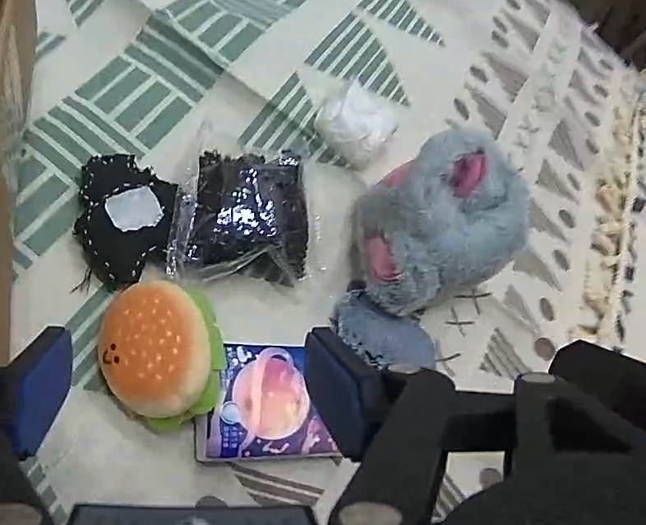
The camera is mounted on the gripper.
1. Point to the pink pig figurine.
Pink pig figurine not visible
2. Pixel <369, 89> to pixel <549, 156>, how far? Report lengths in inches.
7.8 inches
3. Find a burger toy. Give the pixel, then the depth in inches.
<157, 360>, 9.2 inches
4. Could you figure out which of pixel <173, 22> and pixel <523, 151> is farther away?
Pixel <523, 151>
